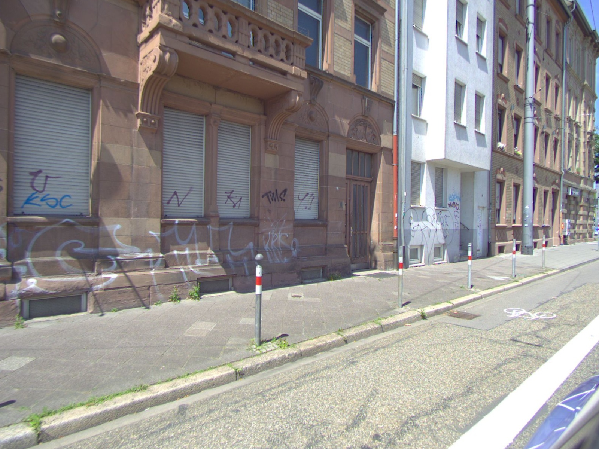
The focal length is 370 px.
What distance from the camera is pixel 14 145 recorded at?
482 centimetres

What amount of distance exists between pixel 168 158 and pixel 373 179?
6.40m

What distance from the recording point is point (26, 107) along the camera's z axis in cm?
500

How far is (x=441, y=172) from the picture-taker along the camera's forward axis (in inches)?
542

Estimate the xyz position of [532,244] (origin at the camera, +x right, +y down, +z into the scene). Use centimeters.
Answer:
(1058, 86, 1787)

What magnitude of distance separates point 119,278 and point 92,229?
0.84 meters

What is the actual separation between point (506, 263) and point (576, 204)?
19.0 meters

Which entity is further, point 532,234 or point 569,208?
point 569,208

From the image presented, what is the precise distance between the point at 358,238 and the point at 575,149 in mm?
24859

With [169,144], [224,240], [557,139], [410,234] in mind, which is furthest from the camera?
[557,139]

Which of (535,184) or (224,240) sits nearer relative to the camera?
(224,240)

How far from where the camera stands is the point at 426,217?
12.8 m

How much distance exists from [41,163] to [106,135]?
3.27ft

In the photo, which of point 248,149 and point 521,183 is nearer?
point 248,149

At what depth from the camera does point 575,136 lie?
90.0 ft

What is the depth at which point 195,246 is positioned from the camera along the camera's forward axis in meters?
6.75

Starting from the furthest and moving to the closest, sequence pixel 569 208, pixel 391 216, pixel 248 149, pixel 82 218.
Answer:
pixel 569 208, pixel 391 216, pixel 248 149, pixel 82 218

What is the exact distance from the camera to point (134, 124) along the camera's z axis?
5.88m

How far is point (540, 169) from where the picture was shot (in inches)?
852

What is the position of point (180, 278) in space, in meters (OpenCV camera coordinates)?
(-2.07, 0.90, 6.30)

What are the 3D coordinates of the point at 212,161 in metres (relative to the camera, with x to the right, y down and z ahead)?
(-1.67, -1.17, 6.99)

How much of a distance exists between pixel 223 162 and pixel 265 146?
98 cm

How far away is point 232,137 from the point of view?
7.53 metres
